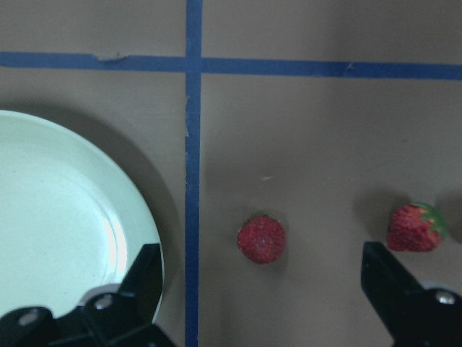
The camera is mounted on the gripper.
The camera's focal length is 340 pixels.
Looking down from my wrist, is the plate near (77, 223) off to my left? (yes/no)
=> yes
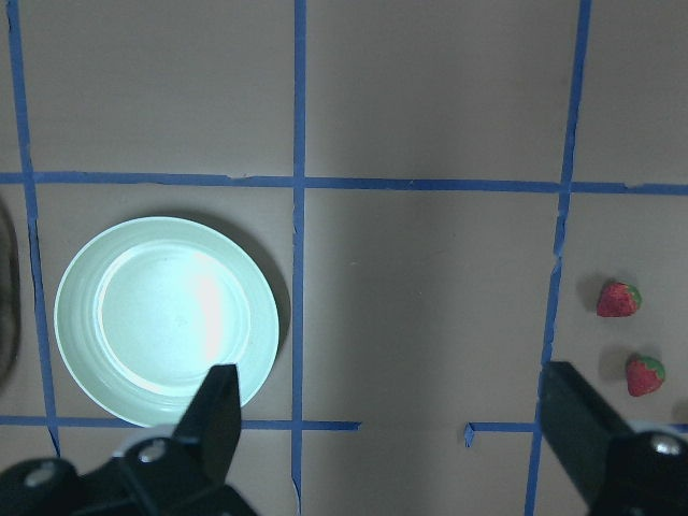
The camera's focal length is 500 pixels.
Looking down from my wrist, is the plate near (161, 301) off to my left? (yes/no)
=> yes
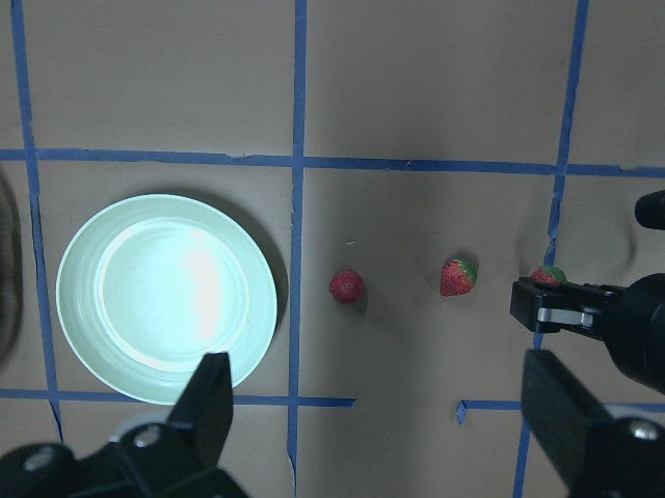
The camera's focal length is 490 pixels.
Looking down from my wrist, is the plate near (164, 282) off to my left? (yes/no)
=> yes
